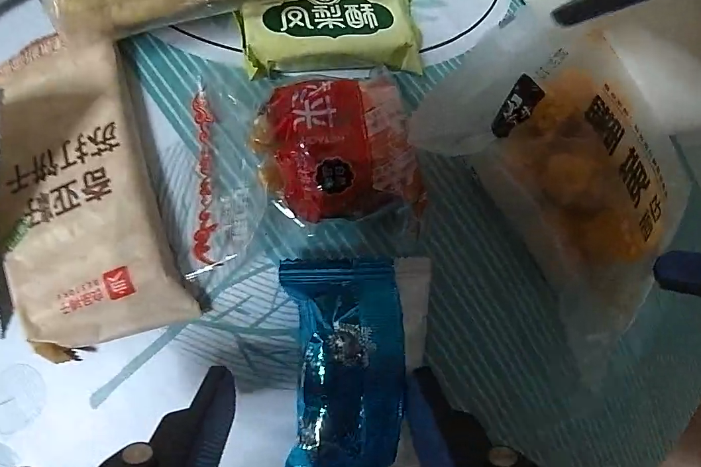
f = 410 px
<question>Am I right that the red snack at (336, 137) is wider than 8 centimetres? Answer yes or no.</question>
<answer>No</answer>
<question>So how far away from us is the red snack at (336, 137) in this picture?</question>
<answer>11.3 centimetres</answer>
